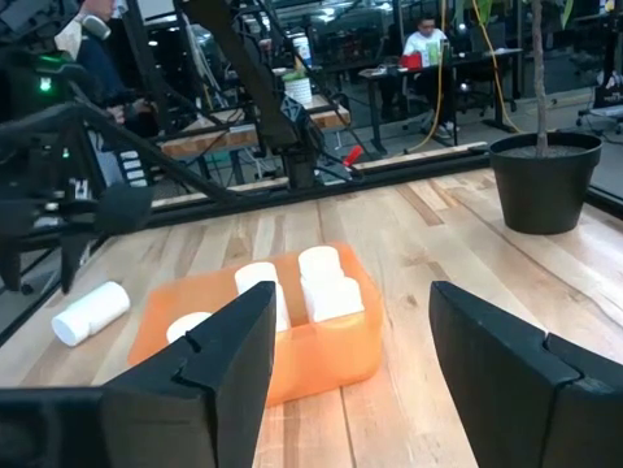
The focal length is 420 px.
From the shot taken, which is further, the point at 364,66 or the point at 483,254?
the point at 364,66

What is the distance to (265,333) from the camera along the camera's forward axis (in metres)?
0.091

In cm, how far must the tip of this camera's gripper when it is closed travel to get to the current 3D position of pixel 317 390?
23.6

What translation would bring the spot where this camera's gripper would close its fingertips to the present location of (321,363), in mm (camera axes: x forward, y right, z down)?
(197, -5, 75)

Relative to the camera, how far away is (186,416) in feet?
0.174

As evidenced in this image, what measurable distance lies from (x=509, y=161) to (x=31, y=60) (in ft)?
1.559

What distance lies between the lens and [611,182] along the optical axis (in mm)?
2604

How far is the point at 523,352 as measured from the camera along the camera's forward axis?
0.220ft

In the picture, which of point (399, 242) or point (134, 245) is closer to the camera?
point (399, 242)

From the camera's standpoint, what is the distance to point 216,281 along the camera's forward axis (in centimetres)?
40.8

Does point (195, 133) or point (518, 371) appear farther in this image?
point (195, 133)

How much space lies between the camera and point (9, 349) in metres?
0.468

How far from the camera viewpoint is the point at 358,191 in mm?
754

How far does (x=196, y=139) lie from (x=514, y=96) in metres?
3.030

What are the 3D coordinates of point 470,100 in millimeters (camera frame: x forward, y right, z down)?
(3586, 1366, -1140)

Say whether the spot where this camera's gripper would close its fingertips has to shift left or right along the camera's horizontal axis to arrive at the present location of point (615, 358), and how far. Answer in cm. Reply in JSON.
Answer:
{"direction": "right", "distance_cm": 21.4}

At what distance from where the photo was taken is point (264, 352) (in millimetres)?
92

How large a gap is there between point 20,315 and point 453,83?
356.1 cm

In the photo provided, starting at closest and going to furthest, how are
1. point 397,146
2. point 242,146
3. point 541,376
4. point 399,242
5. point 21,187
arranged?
point 541,376, point 21,187, point 399,242, point 242,146, point 397,146

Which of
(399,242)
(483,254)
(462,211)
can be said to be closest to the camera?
(483,254)

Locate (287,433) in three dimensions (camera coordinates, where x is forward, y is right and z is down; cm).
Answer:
(30.0, -1.7, 14.2)

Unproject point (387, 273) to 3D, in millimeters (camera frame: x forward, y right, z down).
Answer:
(479, 86, 45)

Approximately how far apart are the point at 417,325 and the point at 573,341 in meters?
0.124

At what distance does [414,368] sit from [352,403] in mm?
59

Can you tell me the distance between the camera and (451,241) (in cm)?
52.5

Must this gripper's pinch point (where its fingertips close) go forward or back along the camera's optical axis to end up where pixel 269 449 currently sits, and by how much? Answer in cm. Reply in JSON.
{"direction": "forward", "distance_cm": 18.1}

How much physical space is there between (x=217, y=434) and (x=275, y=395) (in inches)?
10.60
